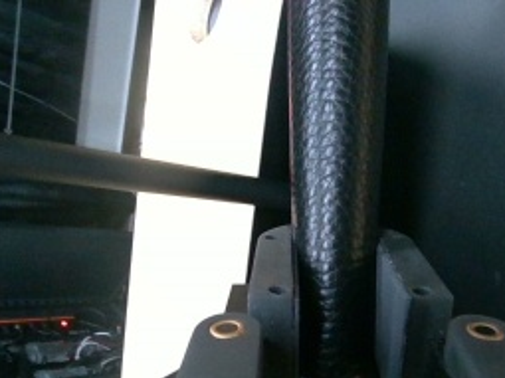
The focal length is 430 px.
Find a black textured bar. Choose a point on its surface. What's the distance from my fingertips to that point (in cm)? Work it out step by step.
Where the fingertips would meet: pixel (326, 266), depth ≈ 11.4 cm
Black textured bar: pixel (337, 28), depth ≈ 8.9 cm
Forward = object depth - fingertip depth = 8.9 - 11.4 = -2.5 cm
Right of the fingertips ≈ 0.0 cm
Down from the fingertips ≈ -5.1 cm
Distance = √(forward² + right² + down²) = √((-2.5)² + 0.0² + (-5.1)²) = 5.7 cm
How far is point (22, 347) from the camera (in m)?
1.443
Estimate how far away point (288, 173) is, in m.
0.184
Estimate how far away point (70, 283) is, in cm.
155.3
